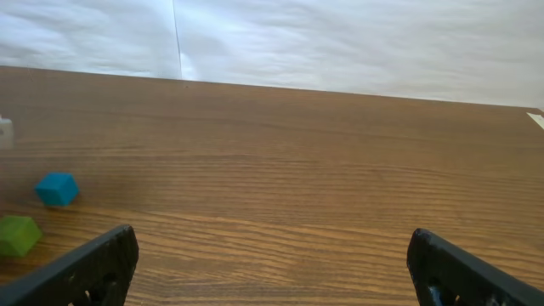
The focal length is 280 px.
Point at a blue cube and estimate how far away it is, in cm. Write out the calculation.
Location: (58, 189)
Opposite edges: (45, 177), (70, 202)
Apparent size = √((70 - 45)² + (202 - 177)²) = 35 px
Real size ≈ 3.9 cm
Depth = focal length × real size / apparent size = 280 × 3.9 / 35 = 31.2 cm
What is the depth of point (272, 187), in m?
0.357
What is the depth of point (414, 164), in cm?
41.3
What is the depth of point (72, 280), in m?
0.068
